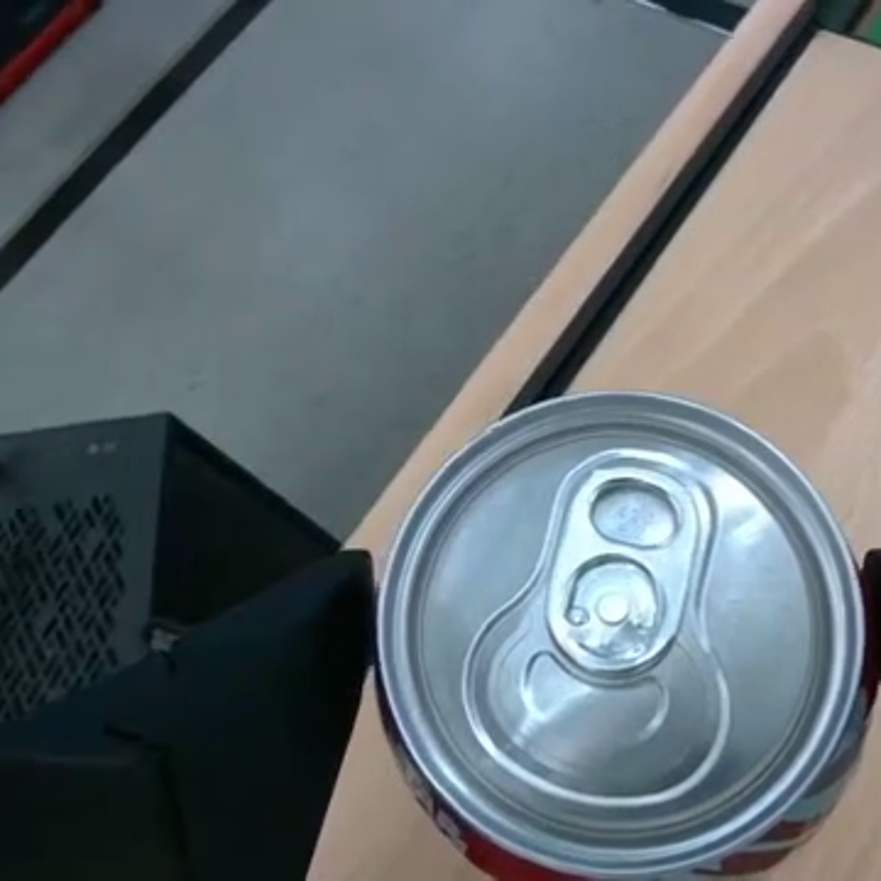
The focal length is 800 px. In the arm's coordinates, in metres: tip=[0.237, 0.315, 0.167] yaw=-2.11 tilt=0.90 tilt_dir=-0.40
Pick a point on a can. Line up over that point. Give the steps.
Can: at (622, 688)
Spot straight below the gripper: (618, 586)
Error right in the image ≈ 0.002 m
Error up in the image ≈ -0.020 m
Image right, in the arm's axes = (cos(yaw), sin(yaw)) = (cos(-2.11), sin(-2.11)) = (-0.513, -0.858)
Image up, in the arm's axes = (-sin(yaw), cos(yaw)) = (0.858, -0.513)
Move = error right · image right + error up · image up = 0.002 · (-0.513, -0.858) + (-0.020) · (0.858, -0.513) = (-0.018, 0.009) m
New position = tip + move = (0.237, 0.315) + (-0.018, 0.009) = (0.219, 0.324) m
Length of the move = √((-0.018)² + 0.009²) = 0.02012 m
Lined up to begin with (within 0.02 m)? 0.02012 ≥ 0.02, so no
